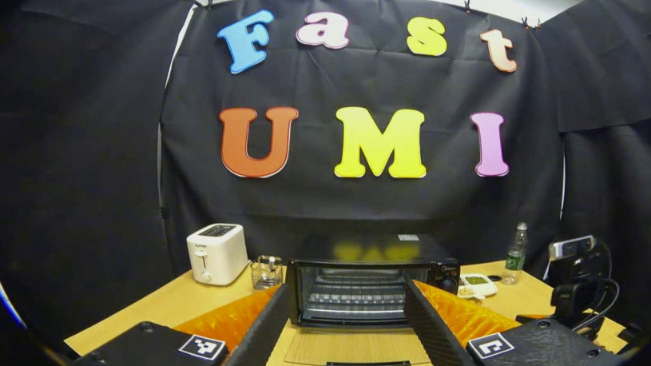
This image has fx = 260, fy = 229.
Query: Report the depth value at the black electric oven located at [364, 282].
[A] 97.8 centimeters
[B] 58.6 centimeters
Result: [B]
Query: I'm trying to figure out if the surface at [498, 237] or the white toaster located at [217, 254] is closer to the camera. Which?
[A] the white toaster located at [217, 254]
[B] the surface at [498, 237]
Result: [A]
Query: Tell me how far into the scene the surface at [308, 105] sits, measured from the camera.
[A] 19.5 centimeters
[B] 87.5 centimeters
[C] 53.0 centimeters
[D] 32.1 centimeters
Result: [B]
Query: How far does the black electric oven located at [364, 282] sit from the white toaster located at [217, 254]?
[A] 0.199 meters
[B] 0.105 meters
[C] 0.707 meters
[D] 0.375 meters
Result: [D]
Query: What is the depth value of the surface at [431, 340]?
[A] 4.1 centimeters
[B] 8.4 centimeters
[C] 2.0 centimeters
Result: [B]
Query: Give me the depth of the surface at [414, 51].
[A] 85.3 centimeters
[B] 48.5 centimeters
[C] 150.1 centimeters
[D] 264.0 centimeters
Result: [A]
